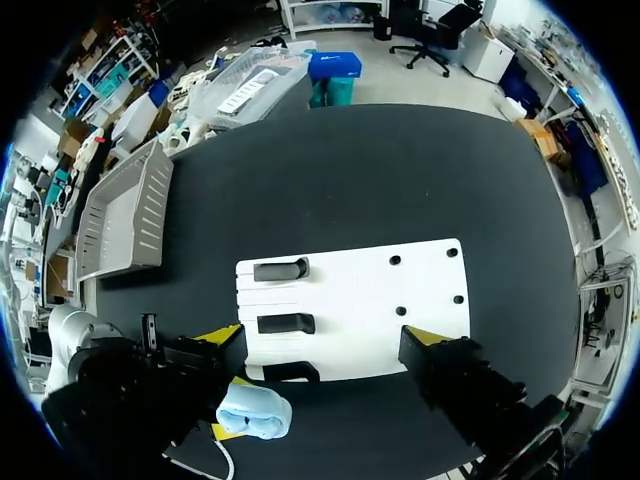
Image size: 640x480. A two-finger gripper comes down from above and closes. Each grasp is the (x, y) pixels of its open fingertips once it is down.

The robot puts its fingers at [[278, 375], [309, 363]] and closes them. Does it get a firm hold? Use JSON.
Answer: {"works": false, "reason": "too_narrow"}

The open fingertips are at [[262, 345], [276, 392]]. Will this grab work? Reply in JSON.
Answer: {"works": true}

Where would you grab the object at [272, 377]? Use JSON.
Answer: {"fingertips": [[291, 353], [296, 385]]}

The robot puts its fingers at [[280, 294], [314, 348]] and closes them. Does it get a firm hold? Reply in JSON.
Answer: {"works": true}

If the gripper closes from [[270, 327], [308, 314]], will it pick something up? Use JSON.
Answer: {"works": false, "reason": "too_narrow"}

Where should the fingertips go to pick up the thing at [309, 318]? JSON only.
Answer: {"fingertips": [[288, 303], [291, 339]]}

